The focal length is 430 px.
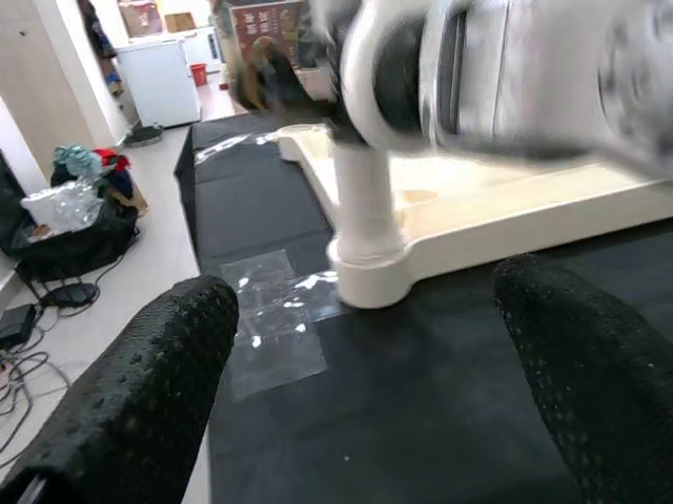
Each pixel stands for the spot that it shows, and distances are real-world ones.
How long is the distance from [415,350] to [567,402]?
7.92 inches

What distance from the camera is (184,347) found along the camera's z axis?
73 millimetres

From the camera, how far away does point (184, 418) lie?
71 mm

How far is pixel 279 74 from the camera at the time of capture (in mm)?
175

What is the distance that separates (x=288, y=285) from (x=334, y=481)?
0.174 meters

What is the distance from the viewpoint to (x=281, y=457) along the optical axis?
21.8 centimetres

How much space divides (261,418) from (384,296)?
11.6cm

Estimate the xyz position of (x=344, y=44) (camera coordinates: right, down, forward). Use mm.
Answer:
(1, -81, 166)

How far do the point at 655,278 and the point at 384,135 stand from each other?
9.73 inches

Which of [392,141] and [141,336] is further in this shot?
[392,141]

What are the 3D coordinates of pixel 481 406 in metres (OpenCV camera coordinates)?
(0.075, 0.084, 0.230)

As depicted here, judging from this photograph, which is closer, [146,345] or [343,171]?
[146,345]

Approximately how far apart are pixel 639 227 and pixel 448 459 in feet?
0.902

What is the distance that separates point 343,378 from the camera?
26.0 centimetres

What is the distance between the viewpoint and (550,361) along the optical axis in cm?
7.9

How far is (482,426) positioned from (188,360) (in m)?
0.191

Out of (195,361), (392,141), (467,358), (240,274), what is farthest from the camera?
(240,274)

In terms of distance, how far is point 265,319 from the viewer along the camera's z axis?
316mm

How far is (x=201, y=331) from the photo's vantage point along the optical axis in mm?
81

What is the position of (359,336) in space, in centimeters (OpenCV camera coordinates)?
(1.2, 5.8, 28.9)

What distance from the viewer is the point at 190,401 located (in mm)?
73

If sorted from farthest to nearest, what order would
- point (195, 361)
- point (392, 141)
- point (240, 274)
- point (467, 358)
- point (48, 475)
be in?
point (240, 274), point (467, 358), point (392, 141), point (195, 361), point (48, 475)

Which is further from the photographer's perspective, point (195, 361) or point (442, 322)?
point (442, 322)
